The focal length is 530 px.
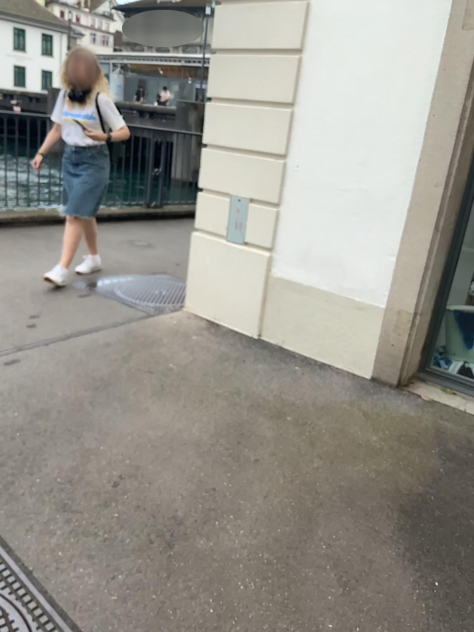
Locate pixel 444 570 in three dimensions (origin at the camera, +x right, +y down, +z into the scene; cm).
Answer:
(67, 85, 173)

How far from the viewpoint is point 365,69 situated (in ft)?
8.89

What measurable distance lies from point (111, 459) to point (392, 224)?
1785mm

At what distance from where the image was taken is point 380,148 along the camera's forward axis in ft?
8.95

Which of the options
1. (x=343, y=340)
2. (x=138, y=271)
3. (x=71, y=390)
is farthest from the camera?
(x=138, y=271)

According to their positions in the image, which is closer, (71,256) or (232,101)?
(232,101)

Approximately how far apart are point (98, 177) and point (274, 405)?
226 cm

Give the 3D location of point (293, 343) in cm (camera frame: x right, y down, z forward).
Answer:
(35, 21, 328)

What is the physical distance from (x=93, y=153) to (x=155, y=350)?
1.71 meters

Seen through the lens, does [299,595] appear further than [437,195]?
No

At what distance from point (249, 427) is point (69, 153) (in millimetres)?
2578

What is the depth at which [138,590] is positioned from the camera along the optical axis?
1562mm

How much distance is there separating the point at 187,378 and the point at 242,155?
1.41 m

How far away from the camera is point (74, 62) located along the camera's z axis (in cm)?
367

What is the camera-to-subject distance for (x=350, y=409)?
8.68ft

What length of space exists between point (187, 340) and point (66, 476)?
1.38 meters

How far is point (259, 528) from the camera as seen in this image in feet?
5.97

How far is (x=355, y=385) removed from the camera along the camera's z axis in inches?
115

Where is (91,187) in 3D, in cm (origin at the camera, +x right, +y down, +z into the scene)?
(-105, -88, 388)

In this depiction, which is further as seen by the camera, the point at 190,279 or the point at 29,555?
the point at 190,279

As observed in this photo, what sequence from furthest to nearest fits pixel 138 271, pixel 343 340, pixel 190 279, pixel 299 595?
pixel 138 271
pixel 190 279
pixel 343 340
pixel 299 595

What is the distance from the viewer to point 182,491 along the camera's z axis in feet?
6.44

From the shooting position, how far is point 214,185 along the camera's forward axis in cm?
344
